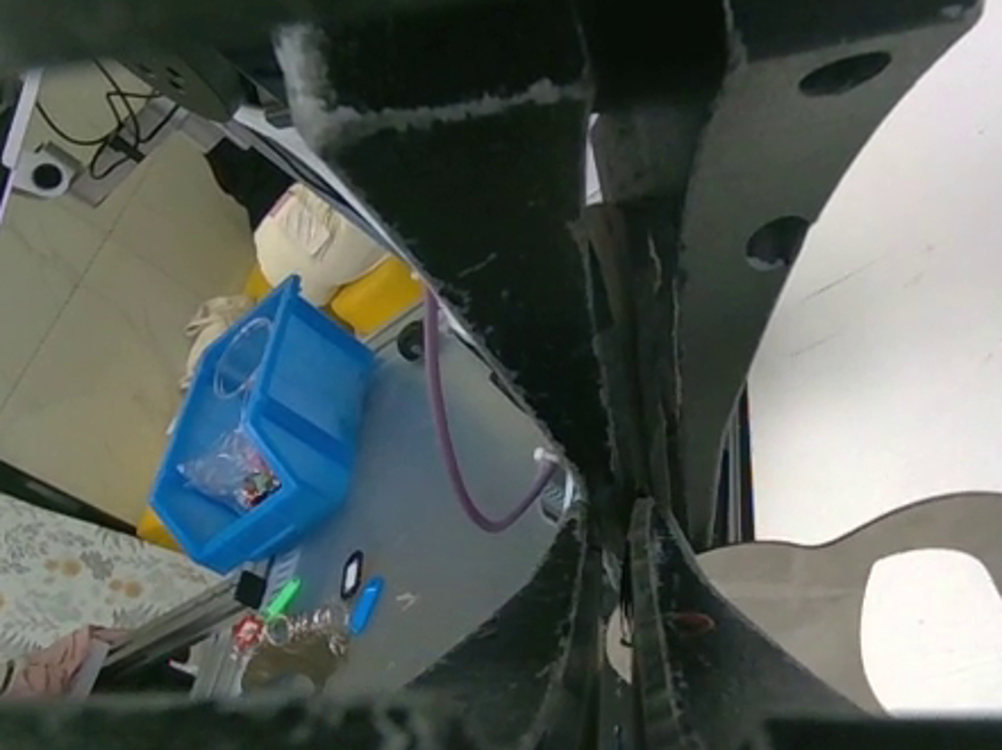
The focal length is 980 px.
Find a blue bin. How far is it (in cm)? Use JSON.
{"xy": [282, 376], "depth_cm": 86.9}
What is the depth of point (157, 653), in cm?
94.2
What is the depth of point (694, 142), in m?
0.09
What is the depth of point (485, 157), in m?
0.08
